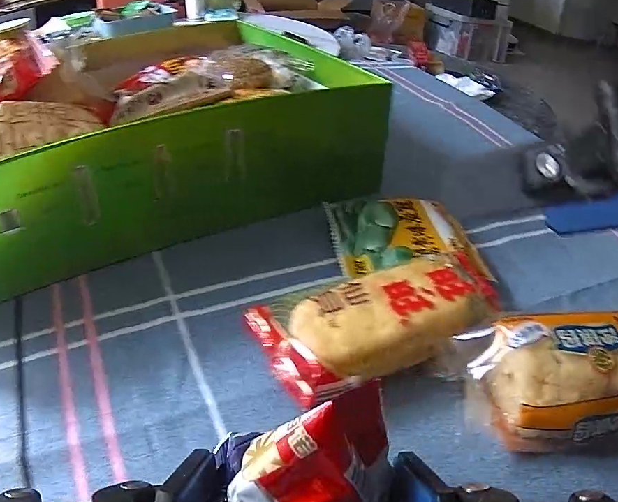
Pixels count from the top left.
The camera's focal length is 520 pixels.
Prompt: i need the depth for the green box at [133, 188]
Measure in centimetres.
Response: 23.6 centimetres.

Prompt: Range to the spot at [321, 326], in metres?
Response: 0.184 metres.

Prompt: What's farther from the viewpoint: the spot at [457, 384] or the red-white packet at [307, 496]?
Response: The spot at [457, 384].

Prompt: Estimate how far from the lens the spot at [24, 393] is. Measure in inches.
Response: 6.9 inches.

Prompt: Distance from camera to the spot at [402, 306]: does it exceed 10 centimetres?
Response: Yes.

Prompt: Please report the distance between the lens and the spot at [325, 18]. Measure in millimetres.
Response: 2229 millimetres.

